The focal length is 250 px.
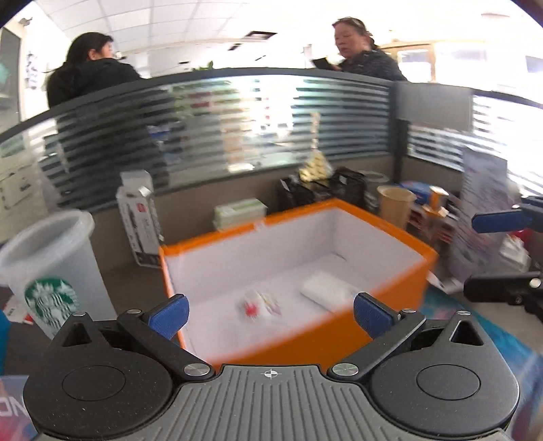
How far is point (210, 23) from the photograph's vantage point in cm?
281.9

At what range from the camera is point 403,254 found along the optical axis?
30.6cm

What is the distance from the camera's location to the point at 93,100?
12.59 inches

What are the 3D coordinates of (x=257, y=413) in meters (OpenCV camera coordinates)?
(-0.003, 0.037, 0.043)

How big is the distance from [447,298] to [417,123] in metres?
0.51

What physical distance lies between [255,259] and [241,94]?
1.056ft

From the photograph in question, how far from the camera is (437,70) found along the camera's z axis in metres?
2.72

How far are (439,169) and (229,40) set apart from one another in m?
4.94

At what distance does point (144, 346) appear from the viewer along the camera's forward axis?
66 millimetres

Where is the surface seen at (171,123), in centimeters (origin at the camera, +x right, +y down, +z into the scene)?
(-18.7, -20.7, 41.1)

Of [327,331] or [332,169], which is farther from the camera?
[332,169]

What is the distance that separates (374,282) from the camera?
1.210 feet

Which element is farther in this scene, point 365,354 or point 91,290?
point 91,290

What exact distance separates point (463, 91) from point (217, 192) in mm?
632

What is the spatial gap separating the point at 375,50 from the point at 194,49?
4317 mm

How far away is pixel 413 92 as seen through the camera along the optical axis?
1.770ft

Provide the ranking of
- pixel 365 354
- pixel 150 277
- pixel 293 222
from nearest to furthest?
pixel 365 354
pixel 293 222
pixel 150 277

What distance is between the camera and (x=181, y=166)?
45.4 centimetres

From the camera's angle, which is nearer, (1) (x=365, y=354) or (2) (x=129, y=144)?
(1) (x=365, y=354)

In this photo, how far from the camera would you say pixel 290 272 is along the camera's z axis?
1.376ft

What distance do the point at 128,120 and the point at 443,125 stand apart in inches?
28.09

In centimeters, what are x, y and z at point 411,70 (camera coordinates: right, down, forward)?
(236.8, -280.9, 317.5)

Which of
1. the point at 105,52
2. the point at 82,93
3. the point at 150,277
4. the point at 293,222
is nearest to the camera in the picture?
the point at 293,222
